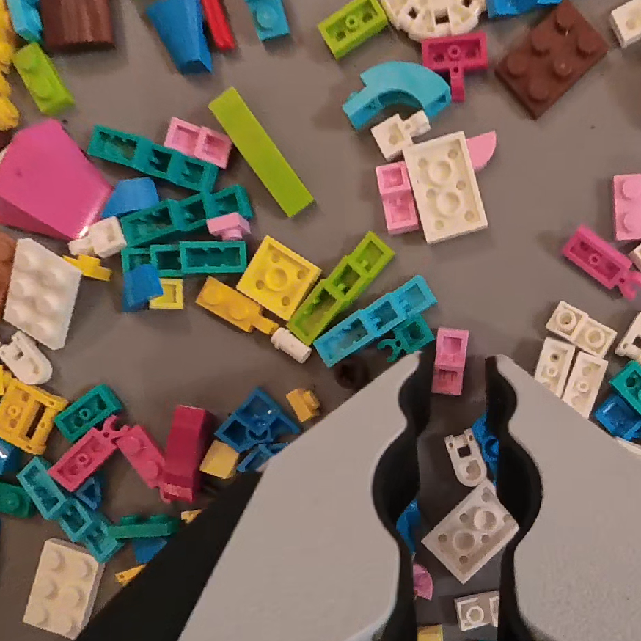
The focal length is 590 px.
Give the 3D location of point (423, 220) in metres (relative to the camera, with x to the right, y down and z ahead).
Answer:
(0.028, -0.024, 0.152)

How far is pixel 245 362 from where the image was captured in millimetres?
168

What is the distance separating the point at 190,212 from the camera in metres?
0.173

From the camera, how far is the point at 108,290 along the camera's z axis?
0.180m

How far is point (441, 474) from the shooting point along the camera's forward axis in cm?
15.0

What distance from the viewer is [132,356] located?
17.7 centimetres

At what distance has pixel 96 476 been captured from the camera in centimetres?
17.6

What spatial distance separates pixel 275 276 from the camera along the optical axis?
164 mm

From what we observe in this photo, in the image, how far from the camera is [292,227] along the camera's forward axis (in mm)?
167

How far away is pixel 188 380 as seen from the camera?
172 mm
